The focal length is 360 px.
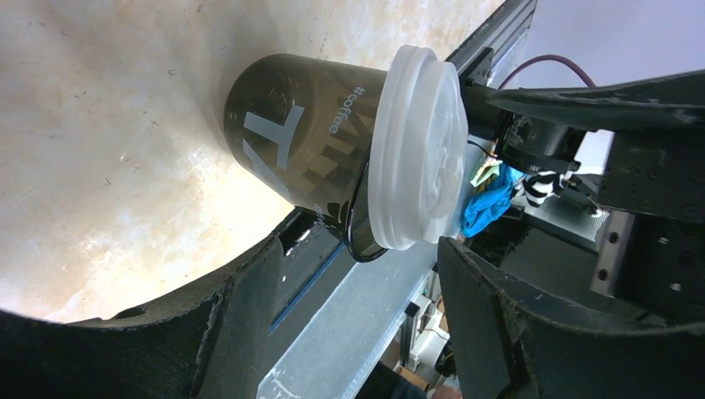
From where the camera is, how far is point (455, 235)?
0.885 metres

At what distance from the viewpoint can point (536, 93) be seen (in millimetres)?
152

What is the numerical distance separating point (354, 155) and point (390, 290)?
496mm

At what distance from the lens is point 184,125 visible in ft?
0.540

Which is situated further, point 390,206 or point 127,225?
point 127,225

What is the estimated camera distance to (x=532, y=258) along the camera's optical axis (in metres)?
4.228

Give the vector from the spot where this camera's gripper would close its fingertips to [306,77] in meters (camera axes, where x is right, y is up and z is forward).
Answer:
(-0.022, 0.071, 0.003)

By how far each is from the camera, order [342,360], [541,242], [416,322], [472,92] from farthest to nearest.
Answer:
[541,242] → [416,322] → [342,360] → [472,92]

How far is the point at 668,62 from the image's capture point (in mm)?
565

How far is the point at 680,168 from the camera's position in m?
0.157

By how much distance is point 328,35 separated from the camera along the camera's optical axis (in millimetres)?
220

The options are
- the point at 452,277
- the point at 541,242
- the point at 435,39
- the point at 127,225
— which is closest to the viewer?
the point at 452,277

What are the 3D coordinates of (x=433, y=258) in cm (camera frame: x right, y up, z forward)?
(16.6, -13.0, 79.6)

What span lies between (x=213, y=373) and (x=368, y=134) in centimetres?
8.5

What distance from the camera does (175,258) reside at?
0.636 ft

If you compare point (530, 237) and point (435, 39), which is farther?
point (530, 237)

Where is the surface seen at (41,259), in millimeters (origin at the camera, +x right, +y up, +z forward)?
(-123, -23, 138)

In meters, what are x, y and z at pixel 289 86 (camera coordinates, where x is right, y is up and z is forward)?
(-0.029, 0.048, 0.154)

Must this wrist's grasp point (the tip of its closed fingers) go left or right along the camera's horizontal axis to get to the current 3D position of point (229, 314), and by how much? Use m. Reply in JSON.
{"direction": "left", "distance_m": 0.032}

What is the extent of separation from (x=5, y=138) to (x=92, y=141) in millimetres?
25

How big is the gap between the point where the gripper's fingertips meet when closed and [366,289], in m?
0.346

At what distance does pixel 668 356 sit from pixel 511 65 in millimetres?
719

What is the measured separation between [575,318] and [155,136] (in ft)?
0.539

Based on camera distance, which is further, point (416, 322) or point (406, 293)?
point (416, 322)

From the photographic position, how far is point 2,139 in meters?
0.113

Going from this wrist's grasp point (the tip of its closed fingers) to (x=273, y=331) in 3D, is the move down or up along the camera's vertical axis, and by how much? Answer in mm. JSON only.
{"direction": "down", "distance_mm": 96}

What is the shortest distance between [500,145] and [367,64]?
225 mm
